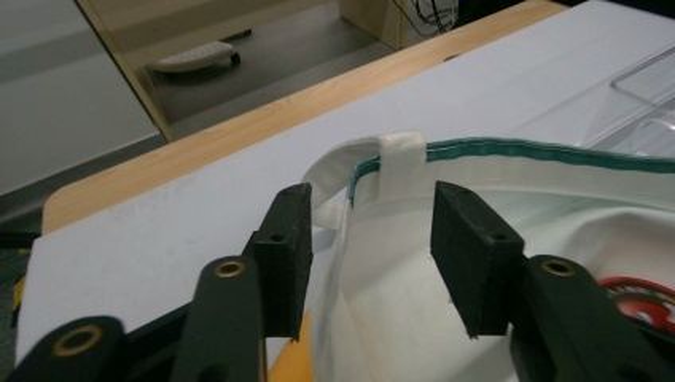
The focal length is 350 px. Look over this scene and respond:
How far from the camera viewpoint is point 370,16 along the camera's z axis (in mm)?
1762

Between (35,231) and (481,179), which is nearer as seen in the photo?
(481,179)

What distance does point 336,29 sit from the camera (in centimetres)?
187.5

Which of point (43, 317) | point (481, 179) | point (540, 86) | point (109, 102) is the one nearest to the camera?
point (481, 179)

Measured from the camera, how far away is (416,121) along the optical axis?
37.9 cm

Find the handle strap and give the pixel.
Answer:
[398, 159]

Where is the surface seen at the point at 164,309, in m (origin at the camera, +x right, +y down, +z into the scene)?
(-0.133, 0.091, 0.264)

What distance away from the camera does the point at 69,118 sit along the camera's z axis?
113.2 cm

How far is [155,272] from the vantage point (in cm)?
28.7

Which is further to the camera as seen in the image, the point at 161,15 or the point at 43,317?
the point at 161,15

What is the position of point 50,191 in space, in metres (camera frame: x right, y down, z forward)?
(-1.045, 0.002, 1.243)

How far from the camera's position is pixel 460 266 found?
83 mm

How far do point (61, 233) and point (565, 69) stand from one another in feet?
1.89

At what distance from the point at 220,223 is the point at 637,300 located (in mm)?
291

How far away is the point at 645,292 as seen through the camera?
6.33 inches

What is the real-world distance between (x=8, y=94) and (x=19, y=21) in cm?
21.8

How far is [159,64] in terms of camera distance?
158.3 cm

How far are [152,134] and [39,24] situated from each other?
0.45 meters
